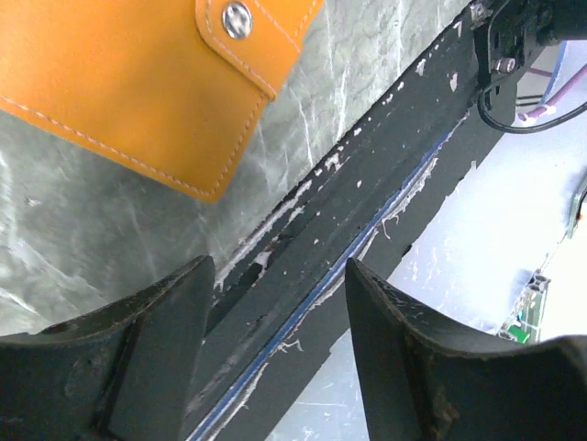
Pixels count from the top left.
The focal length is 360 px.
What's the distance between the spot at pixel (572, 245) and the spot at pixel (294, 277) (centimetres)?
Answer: 70.3cm
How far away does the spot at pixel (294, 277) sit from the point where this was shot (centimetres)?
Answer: 19.5cm
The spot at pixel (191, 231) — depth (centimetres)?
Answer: 14.5cm
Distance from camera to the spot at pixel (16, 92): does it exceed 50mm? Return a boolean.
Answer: true
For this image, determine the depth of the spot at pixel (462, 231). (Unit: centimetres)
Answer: 31.8cm
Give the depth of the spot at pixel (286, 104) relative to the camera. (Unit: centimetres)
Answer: 15.5cm
